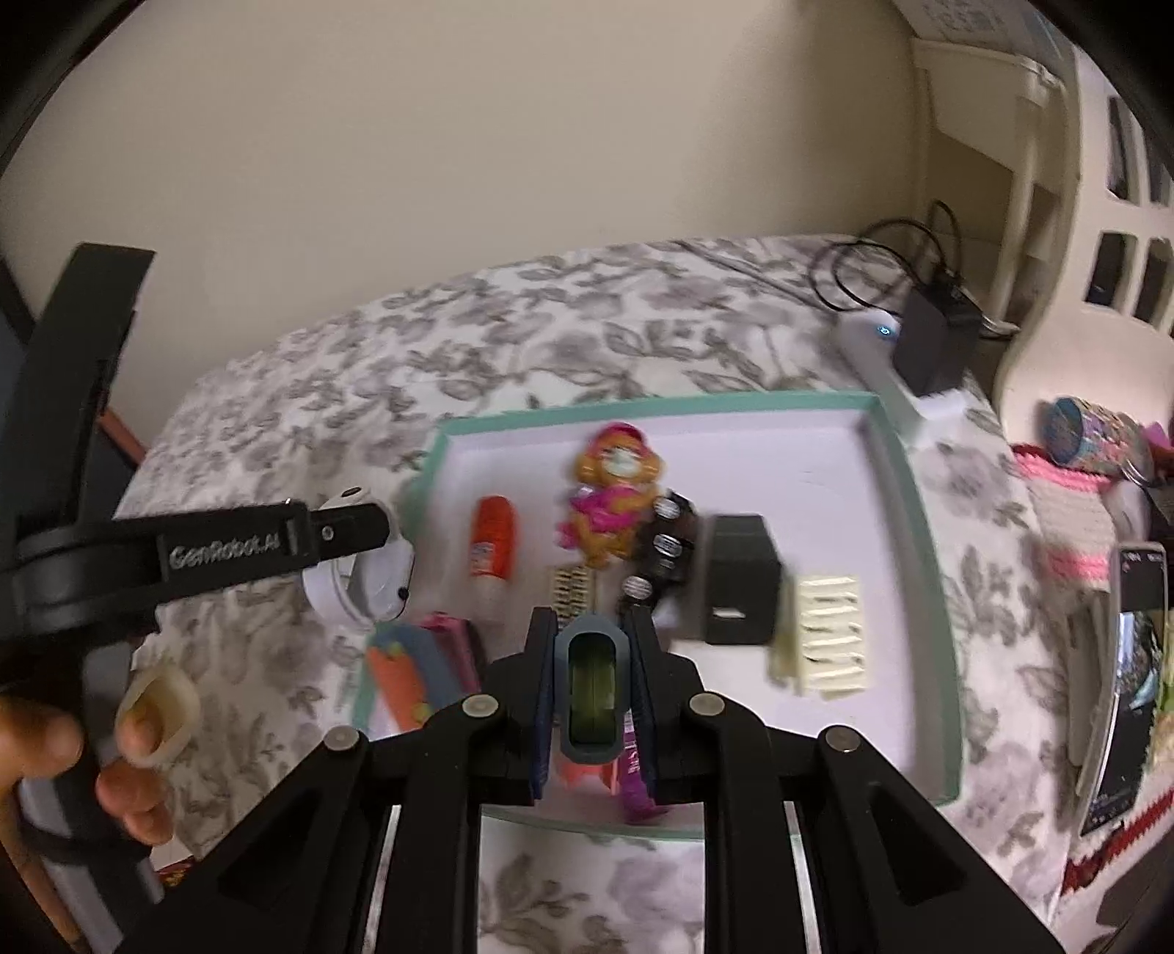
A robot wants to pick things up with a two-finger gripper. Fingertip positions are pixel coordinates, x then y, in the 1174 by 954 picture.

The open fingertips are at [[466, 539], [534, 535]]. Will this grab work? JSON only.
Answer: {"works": true}

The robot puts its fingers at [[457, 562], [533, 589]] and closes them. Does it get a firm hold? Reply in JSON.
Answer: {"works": true}

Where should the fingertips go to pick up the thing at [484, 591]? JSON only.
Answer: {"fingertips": [[462, 568], [533, 561]]}

